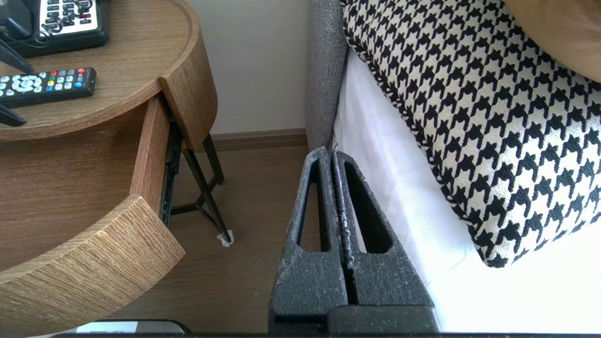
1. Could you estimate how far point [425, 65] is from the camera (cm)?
around 25.8 cm
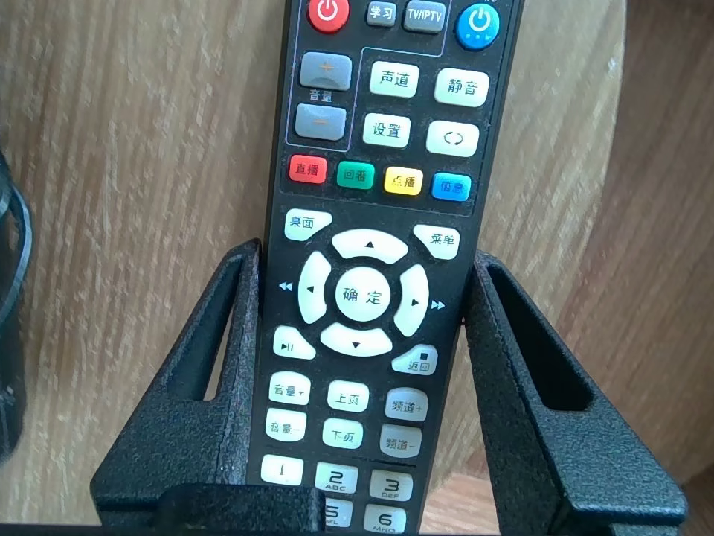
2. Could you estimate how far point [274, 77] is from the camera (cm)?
around 12.1 cm
